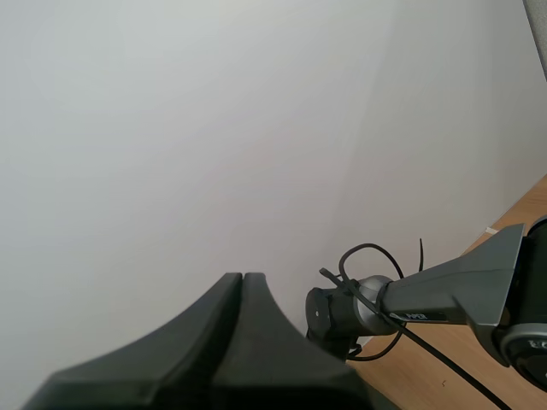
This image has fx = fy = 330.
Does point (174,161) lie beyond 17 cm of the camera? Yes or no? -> Yes.
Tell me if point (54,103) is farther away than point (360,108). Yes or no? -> No.
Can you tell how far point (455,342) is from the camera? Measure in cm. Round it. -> 52 cm.
